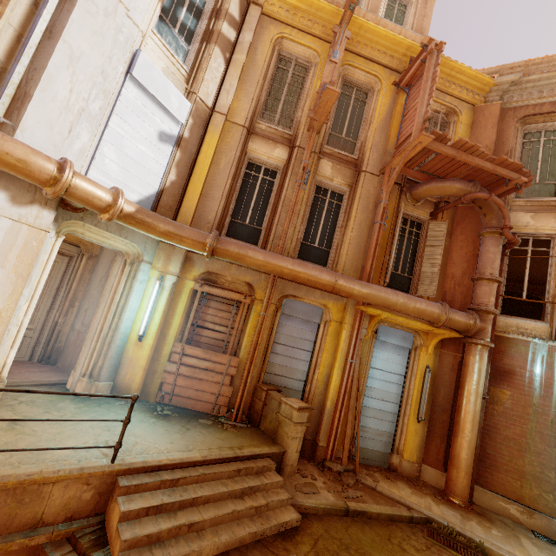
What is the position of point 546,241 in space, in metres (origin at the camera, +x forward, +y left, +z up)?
(9.92, -9.57, 1.29)

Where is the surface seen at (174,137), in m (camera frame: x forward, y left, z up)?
(7.06, 2.64, 3.56)

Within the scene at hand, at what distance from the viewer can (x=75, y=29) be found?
497cm

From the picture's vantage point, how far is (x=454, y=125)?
9711 mm

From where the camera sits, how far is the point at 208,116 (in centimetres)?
783

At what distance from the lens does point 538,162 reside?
905 cm

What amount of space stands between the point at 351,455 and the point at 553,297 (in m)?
7.15

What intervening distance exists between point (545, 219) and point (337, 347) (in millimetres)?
7357

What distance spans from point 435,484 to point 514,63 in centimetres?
1684

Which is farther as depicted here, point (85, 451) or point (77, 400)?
point (77, 400)

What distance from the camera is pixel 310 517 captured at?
17.2 feet

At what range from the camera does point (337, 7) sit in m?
8.51

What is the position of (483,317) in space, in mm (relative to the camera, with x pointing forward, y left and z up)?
(7582, -5604, -1078)

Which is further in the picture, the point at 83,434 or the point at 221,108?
the point at 221,108

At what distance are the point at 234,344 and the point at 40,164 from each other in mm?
5393

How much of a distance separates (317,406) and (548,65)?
55.3ft

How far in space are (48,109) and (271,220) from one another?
5.19m

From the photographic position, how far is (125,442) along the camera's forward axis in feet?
15.8

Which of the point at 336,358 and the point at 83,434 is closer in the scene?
the point at 83,434

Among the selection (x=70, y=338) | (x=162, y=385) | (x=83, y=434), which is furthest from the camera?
(x=70, y=338)

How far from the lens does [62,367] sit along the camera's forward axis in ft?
24.1

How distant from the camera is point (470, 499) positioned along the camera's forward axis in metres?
7.11

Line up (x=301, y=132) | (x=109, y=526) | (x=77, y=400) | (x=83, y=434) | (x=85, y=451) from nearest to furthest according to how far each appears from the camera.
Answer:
(x=109, y=526) < (x=85, y=451) < (x=83, y=434) < (x=77, y=400) < (x=301, y=132)
